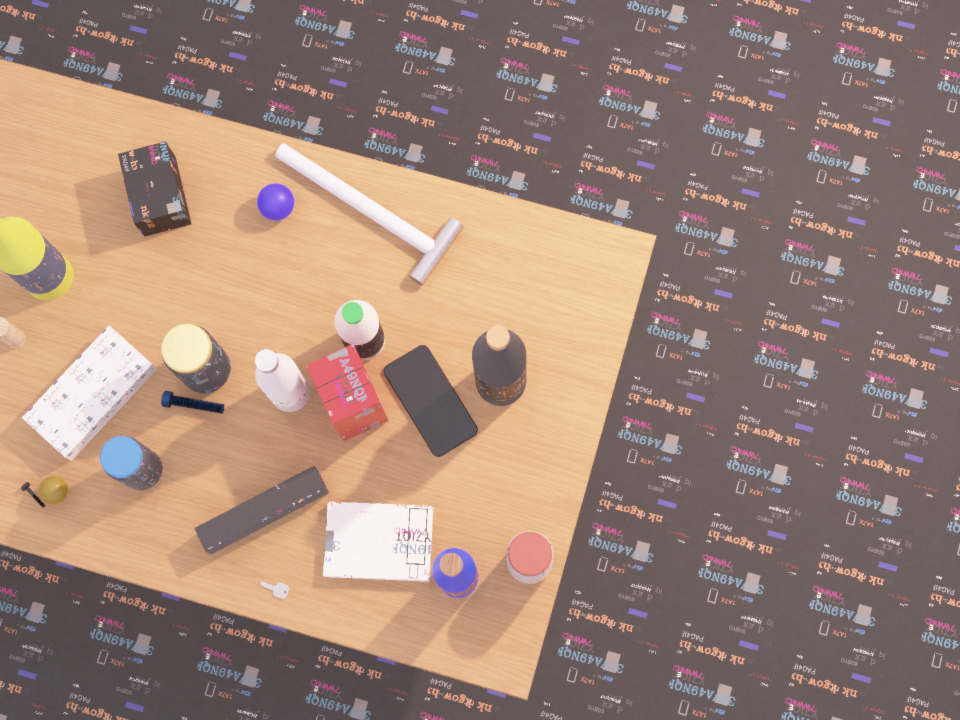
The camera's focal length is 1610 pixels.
direct distance the bottle at (281, 381)–the hammer at (379, 214) (m): 0.3
the hammer at (379, 214) depth (from camera) (m): 2.4
the ball at (53, 490) z-depth (m): 2.4
depth reading for the bottle at (281, 381) (m): 2.3
the jar at (195, 358) to pixel (461, 578) dist (m): 0.5
Euclidean pixel (453, 413)–the ball at (53, 490) (m): 0.6
